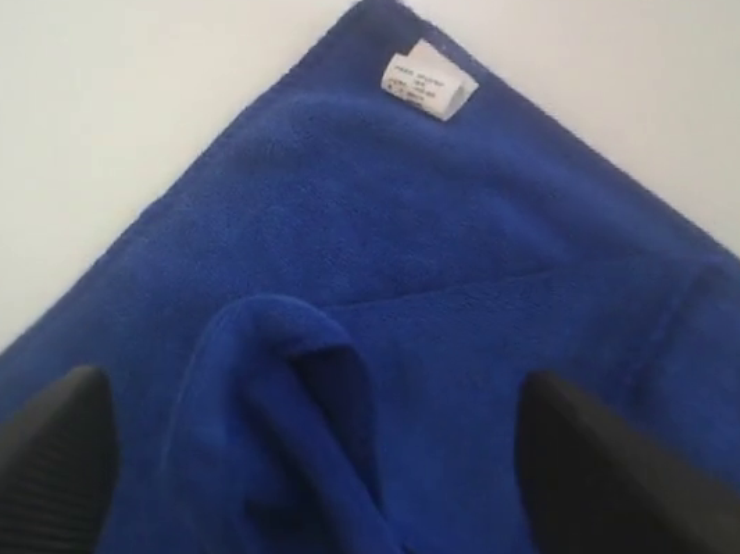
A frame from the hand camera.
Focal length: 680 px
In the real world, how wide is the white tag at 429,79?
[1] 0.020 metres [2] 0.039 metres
1
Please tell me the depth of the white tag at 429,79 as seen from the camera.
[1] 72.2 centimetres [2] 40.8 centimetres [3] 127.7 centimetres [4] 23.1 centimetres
4
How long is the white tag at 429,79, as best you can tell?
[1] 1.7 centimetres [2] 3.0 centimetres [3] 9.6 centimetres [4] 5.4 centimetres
2
